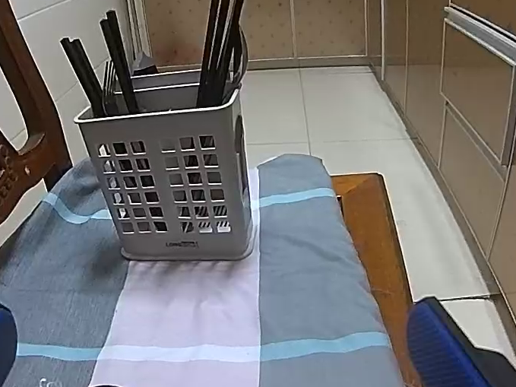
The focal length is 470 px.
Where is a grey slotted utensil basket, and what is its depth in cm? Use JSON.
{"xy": [173, 167], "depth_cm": 41.2}
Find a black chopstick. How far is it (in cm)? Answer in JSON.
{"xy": [71, 47], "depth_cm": 43.2}
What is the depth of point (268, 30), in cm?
232.4
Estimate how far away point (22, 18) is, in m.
1.230
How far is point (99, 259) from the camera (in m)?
0.477
